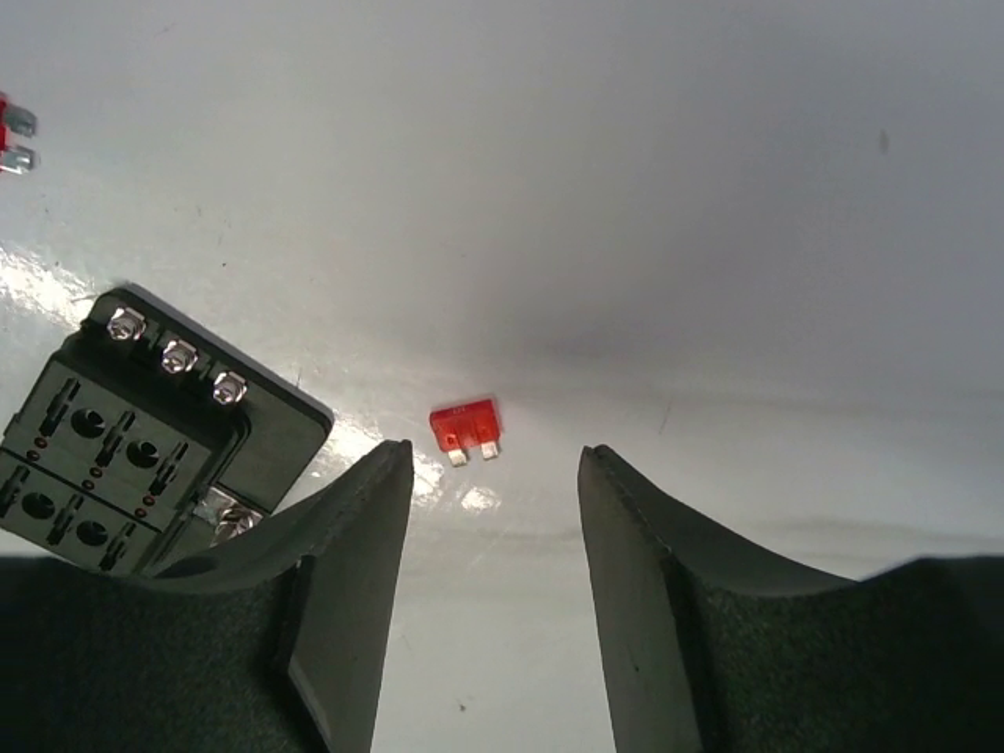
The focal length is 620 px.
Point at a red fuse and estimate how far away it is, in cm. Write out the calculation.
Pixel: (461, 427)
Endpoints: (439, 440), (498, 426)
Size in the image = √((498 - 439)² + (440 - 426)²) = 61 px
True size ≈ 1.8 cm
Distance from the camera = focal length × true size / size in the image = 620 × 1.8 / 61 = 18.3 cm
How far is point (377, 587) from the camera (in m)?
0.11
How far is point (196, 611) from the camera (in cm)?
4.5
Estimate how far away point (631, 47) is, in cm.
14.9
